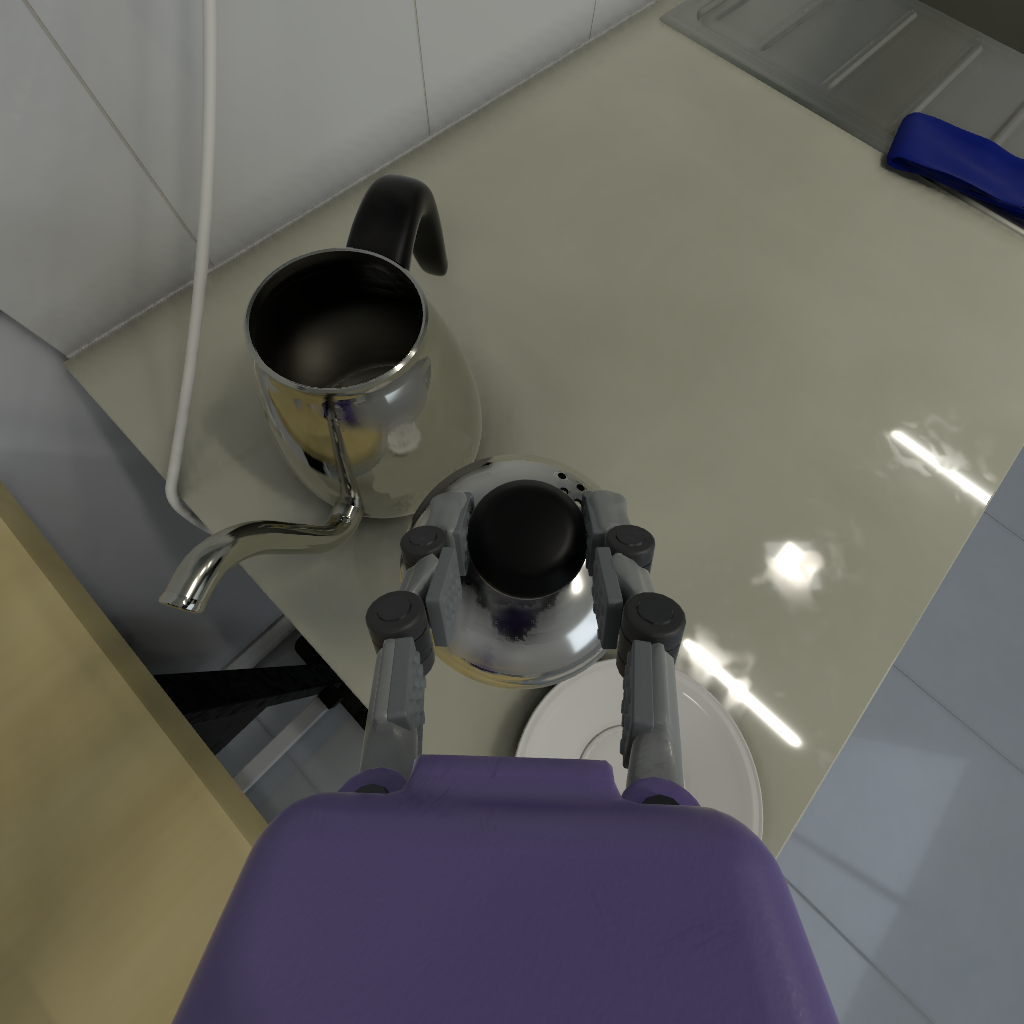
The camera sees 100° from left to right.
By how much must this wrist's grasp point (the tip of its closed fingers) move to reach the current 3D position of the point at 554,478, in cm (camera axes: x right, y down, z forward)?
(1.1, -2.0, 2.9)

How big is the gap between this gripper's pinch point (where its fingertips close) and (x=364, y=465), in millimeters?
144

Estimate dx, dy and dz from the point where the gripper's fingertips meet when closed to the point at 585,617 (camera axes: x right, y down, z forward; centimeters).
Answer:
(2.0, 2.7, 1.4)

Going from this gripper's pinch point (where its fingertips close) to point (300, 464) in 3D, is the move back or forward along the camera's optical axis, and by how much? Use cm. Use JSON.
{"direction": "forward", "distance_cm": 12.1}

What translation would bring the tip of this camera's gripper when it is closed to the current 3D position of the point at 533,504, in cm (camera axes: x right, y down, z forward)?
(0.2, -1.0, -0.6)

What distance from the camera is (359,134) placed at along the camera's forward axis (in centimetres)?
38.9

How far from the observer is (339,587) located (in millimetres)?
298

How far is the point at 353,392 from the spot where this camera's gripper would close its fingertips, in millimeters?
125

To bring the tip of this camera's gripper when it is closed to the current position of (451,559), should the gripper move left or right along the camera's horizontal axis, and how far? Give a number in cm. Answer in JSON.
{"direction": "left", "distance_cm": 2.0}

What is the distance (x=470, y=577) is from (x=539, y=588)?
0.099 ft

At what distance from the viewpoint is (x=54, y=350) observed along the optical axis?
13.33 inches

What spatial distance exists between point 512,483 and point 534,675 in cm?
6.6

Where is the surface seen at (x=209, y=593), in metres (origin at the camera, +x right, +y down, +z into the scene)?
(-0.112, 0.030, 0.159)

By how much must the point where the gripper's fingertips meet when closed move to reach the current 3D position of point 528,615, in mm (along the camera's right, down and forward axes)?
(1, 26, 10)

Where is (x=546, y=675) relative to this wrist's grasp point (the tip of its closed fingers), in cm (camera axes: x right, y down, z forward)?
(0.7, 4.8, 1.7)

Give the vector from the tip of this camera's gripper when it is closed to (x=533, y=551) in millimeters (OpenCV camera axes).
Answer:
(1, 3, -10)

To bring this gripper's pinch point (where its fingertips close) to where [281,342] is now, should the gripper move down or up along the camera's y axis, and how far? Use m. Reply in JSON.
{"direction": "up", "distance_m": 0.115}

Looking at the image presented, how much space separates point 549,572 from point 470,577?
3.3 centimetres

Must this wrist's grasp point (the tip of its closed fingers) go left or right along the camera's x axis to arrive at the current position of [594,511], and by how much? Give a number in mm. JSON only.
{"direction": "right", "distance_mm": 19}

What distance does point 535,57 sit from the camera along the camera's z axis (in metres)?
0.470
